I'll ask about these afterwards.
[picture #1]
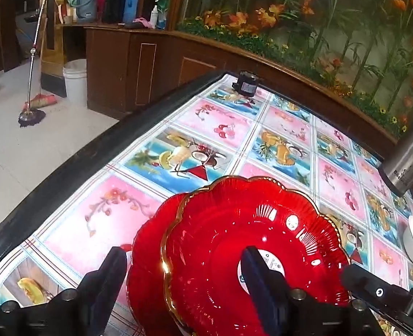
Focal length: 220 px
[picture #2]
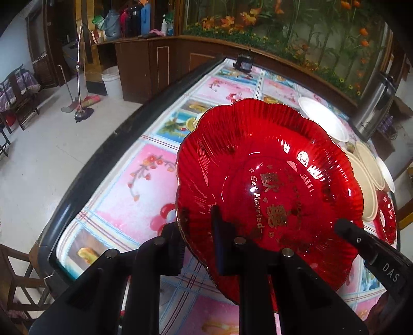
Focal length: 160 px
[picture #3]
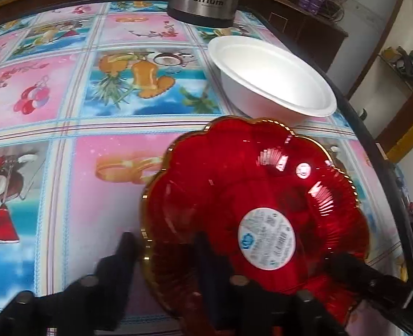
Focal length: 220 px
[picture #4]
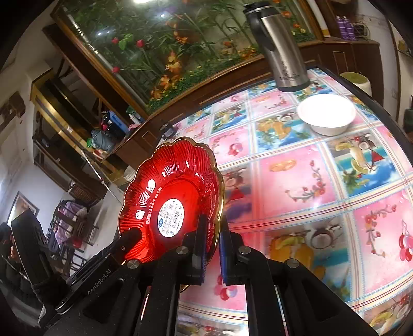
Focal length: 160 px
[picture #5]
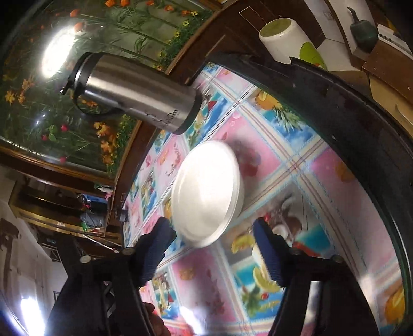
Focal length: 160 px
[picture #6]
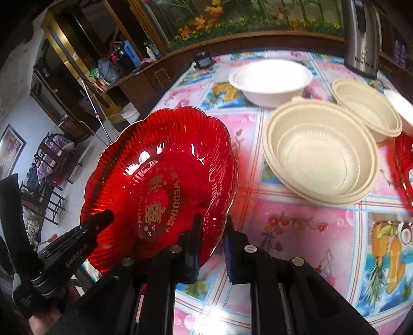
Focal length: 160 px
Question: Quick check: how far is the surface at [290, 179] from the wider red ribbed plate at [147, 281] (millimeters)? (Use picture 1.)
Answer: It's about 293 mm.

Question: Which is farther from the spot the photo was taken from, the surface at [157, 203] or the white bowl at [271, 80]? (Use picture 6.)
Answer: The white bowl at [271, 80] is farther.

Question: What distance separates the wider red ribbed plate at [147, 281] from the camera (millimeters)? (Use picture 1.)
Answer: Estimated at 145 mm.

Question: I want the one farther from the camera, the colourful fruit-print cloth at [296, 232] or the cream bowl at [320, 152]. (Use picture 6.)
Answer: The cream bowl, by depth.

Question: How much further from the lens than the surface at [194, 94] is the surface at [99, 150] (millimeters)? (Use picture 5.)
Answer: Estimated 860 mm.

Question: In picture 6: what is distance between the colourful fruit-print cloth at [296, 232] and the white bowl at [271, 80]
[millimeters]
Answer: Estimated: 285 mm.

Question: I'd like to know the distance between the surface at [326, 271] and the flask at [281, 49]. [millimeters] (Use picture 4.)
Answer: They're about 505 mm apart.

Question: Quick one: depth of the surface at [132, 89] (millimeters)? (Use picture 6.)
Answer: The depth is 1289 mm.

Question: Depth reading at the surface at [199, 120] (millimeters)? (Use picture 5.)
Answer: Close to 318 mm.

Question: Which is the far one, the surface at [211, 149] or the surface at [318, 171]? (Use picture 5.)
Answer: Farther: the surface at [211, 149]

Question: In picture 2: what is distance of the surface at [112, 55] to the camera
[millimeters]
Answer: The camera is 1318 mm from the surface at [112, 55].

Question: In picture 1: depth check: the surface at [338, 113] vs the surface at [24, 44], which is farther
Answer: The surface at [24, 44] is deeper.

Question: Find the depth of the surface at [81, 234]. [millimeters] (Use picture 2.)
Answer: Roughly 135 mm from the viewpoint.

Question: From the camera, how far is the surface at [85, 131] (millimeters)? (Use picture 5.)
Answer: The camera is 987 mm from the surface at [85, 131].

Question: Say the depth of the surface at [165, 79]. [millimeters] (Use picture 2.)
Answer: Estimated at 1318 mm.

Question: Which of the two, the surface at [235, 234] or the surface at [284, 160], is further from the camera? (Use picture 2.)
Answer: I'd go with the surface at [284, 160].

